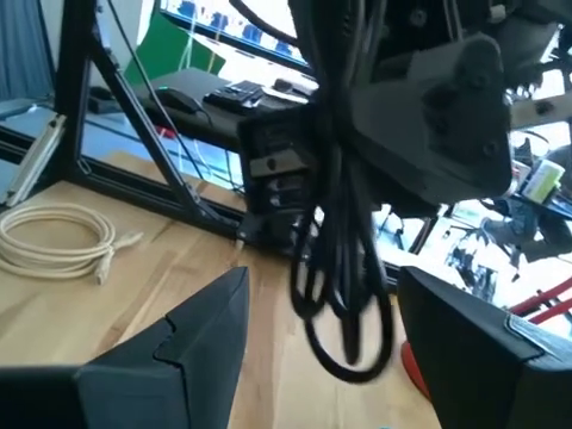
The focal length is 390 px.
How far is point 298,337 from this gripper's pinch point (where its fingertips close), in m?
0.417

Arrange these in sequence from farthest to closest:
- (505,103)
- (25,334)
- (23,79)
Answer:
(23,79), (25,334), (505,103)

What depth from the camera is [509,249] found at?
10.174ft

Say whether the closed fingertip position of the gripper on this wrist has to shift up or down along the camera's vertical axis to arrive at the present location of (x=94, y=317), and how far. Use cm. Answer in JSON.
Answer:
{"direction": "down", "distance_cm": 9.4}

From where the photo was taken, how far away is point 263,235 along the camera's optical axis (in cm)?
65.0

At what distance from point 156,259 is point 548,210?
2.422 metres

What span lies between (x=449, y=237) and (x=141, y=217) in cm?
298.6

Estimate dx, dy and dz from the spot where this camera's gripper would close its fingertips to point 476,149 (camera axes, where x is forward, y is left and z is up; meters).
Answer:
(0.027, -0.055, 0.042)

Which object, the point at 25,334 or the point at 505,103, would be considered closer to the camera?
the point at 505,103

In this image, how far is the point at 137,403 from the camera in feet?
0.148

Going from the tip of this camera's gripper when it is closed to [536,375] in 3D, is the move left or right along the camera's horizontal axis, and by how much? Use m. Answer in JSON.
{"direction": "right", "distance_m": 0.023}

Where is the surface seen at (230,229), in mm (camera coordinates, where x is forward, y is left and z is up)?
(647, 92, -25)

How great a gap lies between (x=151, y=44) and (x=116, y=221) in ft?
10.118

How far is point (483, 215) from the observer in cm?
339.5

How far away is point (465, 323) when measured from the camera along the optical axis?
72 mm

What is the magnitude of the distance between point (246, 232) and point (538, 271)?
11.948ft

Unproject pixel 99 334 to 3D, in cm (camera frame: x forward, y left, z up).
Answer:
(40.6, 19.5, -12.6)

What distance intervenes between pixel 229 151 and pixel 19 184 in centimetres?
50.7

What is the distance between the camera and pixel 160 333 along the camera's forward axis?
2.68 inches

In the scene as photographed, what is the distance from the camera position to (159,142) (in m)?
0.599

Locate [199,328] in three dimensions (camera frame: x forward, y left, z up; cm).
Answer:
(7.0, 1.5, -2.0)

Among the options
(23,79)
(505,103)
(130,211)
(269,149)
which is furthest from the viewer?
(23,79)

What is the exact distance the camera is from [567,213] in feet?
7.356

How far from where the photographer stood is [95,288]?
18.04 inches

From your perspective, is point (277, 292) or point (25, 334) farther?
point (277, 292)

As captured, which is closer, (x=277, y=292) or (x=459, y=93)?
(x=459, y=93)

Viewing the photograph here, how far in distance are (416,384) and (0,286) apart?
1.644ft
